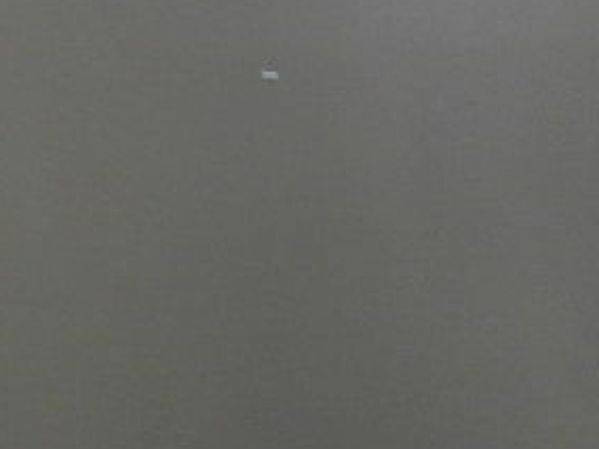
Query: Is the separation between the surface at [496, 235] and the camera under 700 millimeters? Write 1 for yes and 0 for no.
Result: 1
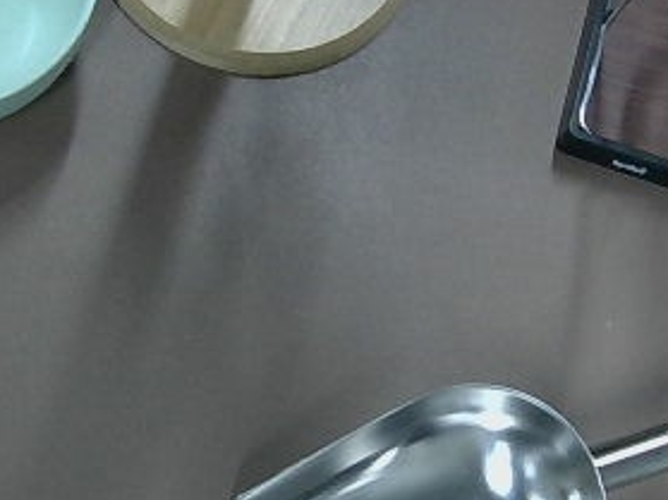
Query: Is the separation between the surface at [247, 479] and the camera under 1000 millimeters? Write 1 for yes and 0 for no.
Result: 1
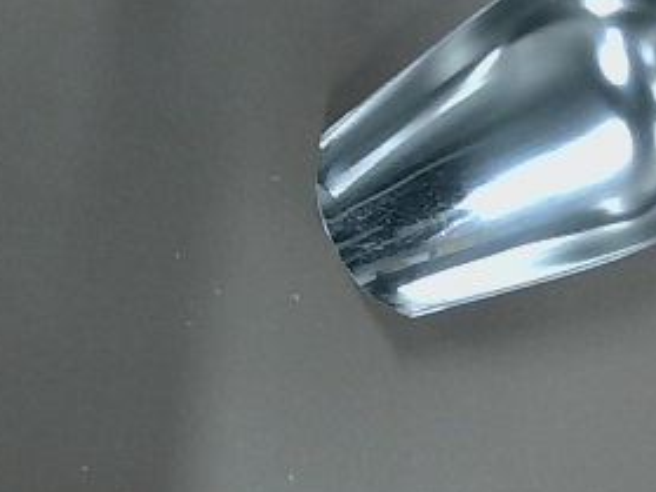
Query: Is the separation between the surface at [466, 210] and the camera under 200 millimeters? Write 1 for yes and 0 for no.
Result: 0
